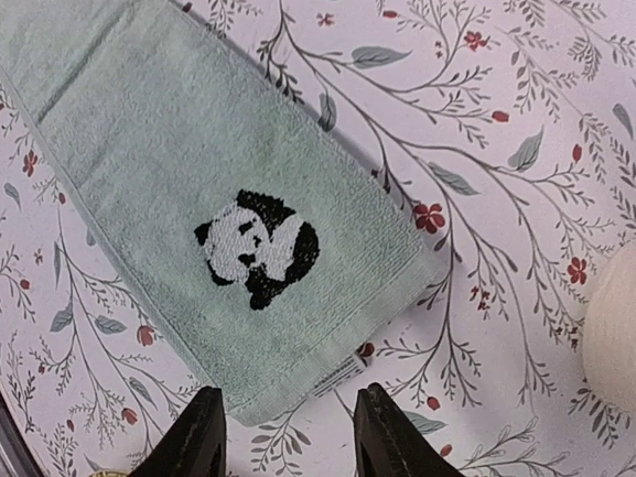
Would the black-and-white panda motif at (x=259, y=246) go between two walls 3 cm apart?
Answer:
no
